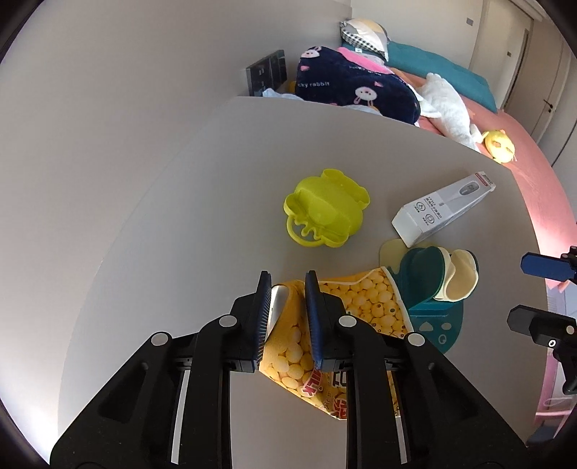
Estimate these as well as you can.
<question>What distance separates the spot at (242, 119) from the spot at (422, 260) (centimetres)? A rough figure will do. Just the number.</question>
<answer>26</answer>
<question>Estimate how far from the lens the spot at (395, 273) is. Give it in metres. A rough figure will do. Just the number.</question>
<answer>0.15</answer>
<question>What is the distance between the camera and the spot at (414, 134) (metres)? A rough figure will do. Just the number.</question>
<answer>0.25</answer>
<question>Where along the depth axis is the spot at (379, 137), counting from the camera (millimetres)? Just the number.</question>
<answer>242</answer>
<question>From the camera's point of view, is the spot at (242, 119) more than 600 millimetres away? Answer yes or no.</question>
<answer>no</answer>
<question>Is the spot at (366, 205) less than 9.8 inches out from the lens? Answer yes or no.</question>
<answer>yes</answer>
